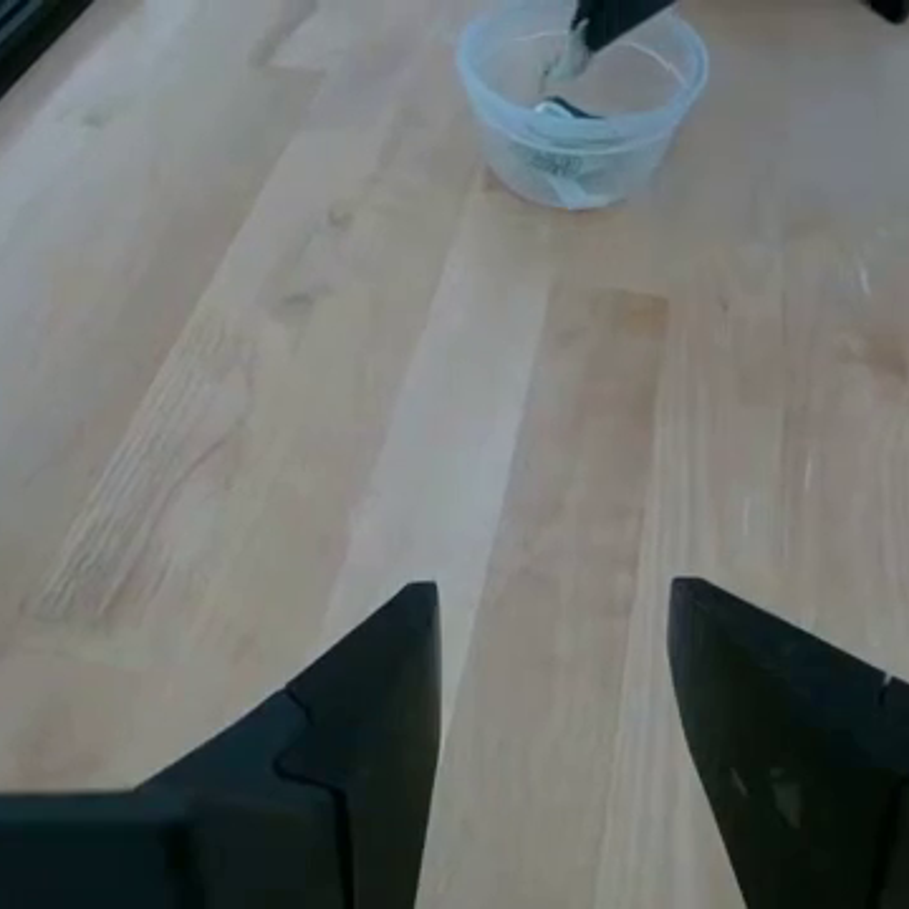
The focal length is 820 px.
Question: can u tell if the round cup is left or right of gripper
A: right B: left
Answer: A

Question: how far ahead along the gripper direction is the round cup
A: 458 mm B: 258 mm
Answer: B

